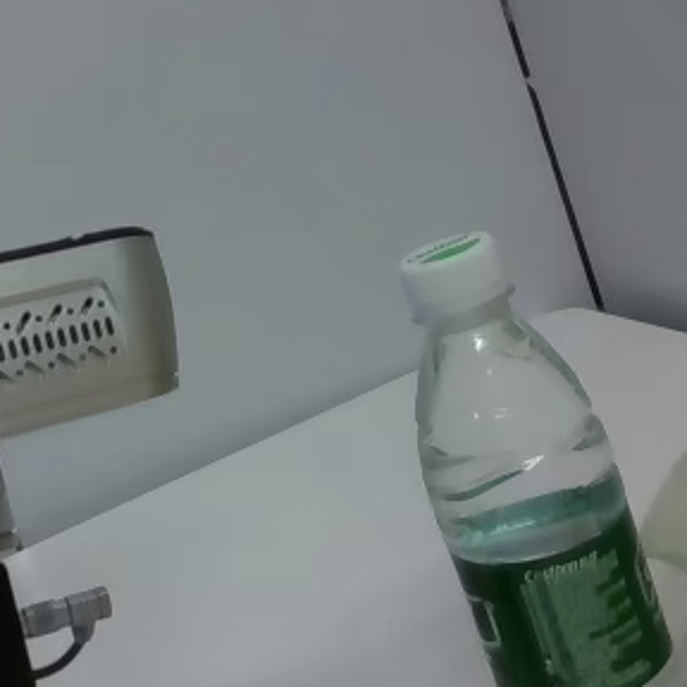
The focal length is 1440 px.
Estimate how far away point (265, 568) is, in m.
0.705
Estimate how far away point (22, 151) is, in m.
0.835
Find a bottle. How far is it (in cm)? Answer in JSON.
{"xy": [542, 545], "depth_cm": 44.4}
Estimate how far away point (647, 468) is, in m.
0.662
